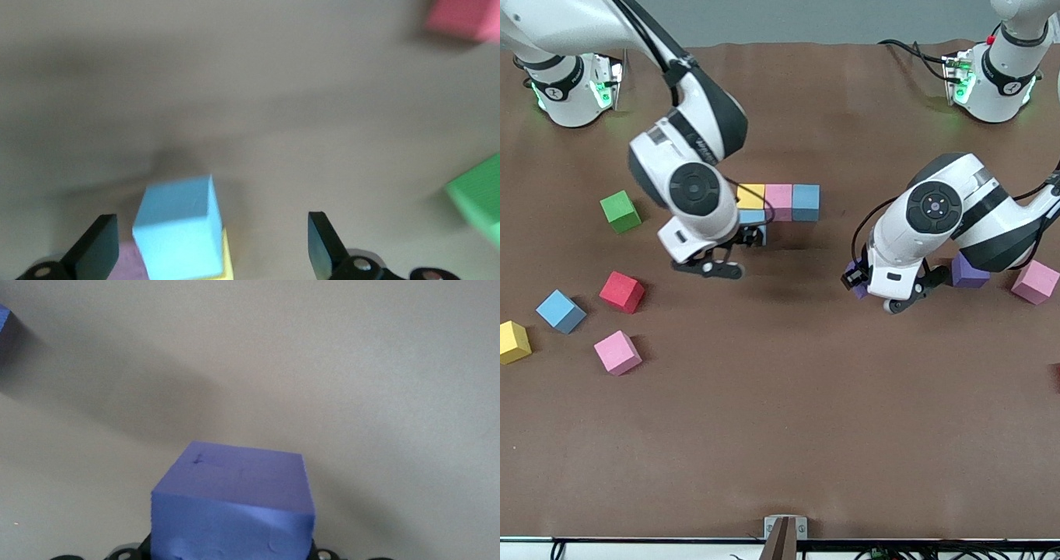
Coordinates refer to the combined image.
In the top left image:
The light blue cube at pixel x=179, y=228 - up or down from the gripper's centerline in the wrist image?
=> Down, in the camera frame.
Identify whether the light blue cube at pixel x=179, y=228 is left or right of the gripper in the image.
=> The answer is left.
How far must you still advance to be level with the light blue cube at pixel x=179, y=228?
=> 0.07 m.
